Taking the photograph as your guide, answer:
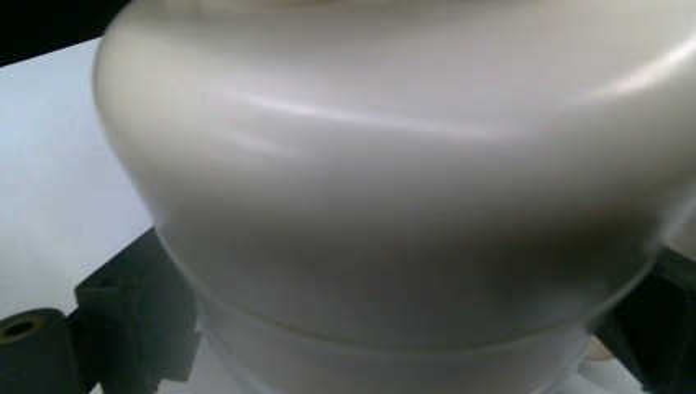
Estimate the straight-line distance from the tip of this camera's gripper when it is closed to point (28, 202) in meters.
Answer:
0.195

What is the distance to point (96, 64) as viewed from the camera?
0.304 meters

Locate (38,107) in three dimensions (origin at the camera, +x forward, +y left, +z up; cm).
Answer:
(26.2, 22.8, 6.6)

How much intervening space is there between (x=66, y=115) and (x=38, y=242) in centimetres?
12.7

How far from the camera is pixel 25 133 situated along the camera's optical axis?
237 millimetres

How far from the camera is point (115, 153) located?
21.9 centimetres

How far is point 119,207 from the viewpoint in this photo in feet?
0.602

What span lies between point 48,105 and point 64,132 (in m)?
0.049

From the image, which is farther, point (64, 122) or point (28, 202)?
point (64, 122)

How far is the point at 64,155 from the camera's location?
0.218 meters

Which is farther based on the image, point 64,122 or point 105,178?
point 64,122

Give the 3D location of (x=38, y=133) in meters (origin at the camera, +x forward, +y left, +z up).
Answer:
(0.236, 0.206, 0.042)

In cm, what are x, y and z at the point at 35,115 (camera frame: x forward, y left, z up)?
(25.4, 22.4, 5.8)

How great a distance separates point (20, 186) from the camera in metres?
0.199

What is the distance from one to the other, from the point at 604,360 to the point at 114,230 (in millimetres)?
200

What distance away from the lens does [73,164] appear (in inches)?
8.30

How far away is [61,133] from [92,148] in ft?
0.116

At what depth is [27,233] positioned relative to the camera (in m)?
0.173

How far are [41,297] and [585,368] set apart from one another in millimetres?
197

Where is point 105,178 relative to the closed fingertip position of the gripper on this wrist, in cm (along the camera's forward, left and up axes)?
(8.8, 14.6, 1.7)

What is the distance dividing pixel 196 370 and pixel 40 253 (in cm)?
11.5

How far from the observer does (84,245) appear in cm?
16.6
